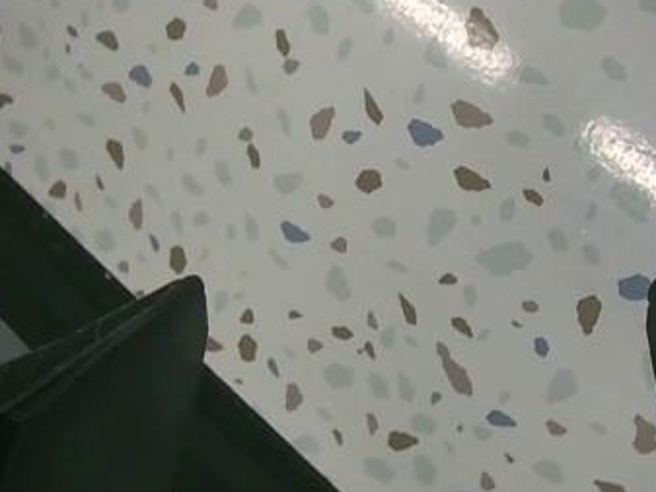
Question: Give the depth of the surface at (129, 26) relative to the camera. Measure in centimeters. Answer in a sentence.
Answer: The range from the camera to the surface at (129, 26) is 45.7cm.

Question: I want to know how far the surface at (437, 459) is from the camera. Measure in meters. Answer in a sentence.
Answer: From where the picture was taken, the surface at (437, 459) is about 0.417m away.

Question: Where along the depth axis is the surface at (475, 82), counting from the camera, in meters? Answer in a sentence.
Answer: Measured from the camera, the surface at (475, 82) is 0.341m away.

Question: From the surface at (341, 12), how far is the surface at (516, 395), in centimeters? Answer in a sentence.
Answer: distance from the surface at (341, 12) to the surface at (516, 395) is roughly 20.8cm

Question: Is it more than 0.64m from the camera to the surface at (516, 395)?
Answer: no

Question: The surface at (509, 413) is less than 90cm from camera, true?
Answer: yes

